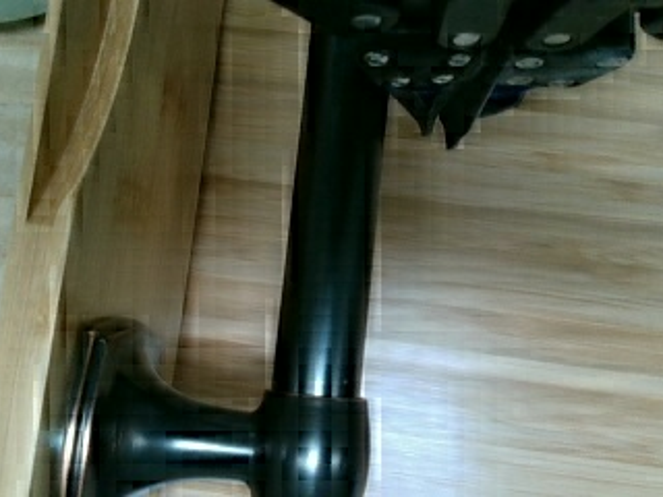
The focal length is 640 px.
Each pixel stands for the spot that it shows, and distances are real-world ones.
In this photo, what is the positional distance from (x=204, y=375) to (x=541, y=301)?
118 millimetres

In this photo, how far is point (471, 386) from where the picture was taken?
21.9 centimetres

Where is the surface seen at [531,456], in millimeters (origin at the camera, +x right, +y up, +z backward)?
(66, -69, -216)

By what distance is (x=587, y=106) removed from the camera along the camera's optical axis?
0.232m

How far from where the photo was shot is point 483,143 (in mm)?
230

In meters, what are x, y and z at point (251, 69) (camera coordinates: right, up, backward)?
(-0.029, 0.064, -0.228)

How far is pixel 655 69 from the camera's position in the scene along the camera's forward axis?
234mm

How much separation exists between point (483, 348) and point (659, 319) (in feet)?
0.199

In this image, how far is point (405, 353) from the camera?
0.220 m

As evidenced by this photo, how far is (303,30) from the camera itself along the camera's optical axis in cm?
23.0

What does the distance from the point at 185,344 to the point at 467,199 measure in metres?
0.110

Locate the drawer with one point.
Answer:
[44, 311]

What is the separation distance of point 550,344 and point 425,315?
0.043 m

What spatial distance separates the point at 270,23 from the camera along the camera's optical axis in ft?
0.755

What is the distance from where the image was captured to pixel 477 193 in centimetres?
22.8
